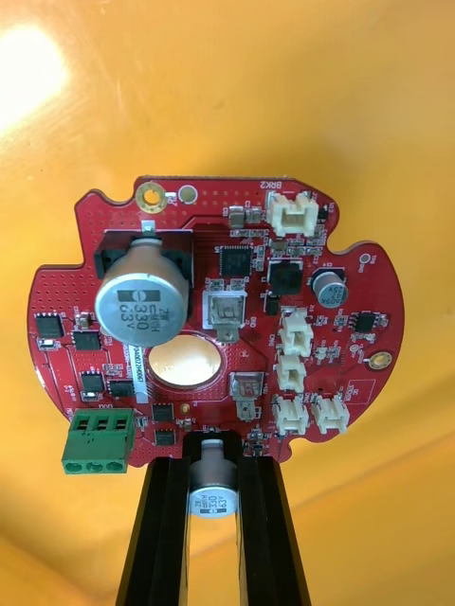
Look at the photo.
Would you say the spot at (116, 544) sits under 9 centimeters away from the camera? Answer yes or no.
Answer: no
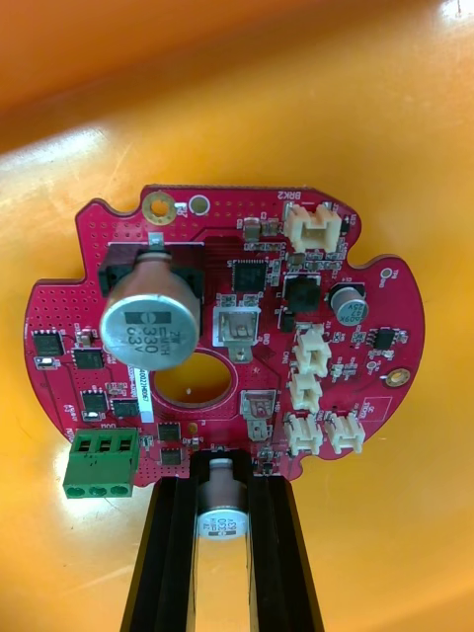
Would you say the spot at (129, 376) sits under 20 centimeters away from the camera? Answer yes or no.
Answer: yes
